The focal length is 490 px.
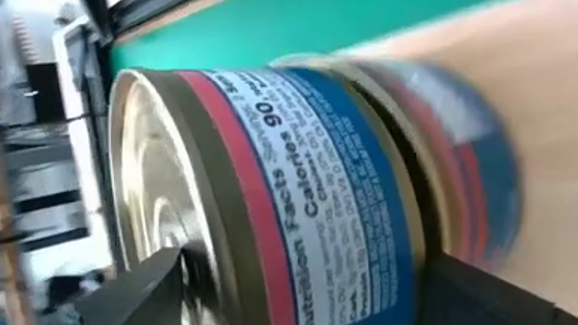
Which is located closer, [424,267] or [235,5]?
[424,267]

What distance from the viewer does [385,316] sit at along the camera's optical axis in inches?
3.90

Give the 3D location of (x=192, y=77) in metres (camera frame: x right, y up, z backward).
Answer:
(-0.020, 0.017, -0.099)

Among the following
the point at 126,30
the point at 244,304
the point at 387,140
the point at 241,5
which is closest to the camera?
the point at 244,304

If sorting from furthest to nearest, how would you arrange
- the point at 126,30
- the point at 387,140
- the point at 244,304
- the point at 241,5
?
the point at 126,30 → the point at 241,5 → the point at 387,140 → the point at 244,304

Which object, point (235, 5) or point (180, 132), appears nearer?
point (180, 132)

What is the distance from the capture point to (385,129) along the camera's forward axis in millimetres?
108

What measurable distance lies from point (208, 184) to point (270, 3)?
0.20 m

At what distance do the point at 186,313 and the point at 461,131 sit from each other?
8.2cm

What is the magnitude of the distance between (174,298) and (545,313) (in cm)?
5.6

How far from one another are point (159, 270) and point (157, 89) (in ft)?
0.11

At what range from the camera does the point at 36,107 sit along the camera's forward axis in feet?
6.63

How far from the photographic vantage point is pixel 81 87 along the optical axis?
19.90 inches

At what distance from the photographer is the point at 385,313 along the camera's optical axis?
0.10m

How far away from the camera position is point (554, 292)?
0.13 m

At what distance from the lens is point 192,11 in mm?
326

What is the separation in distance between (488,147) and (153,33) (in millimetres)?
312

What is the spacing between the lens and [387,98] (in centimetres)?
11.6

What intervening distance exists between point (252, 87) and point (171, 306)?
0.05 meters

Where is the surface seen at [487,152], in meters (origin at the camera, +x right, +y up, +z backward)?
(0.050, 0.003, -0.127)

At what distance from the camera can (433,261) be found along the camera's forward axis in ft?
0.32

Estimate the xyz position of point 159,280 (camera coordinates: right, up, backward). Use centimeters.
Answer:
(-2.2, -2.0, -8.0)

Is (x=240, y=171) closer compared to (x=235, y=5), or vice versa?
(x=240, y=171)
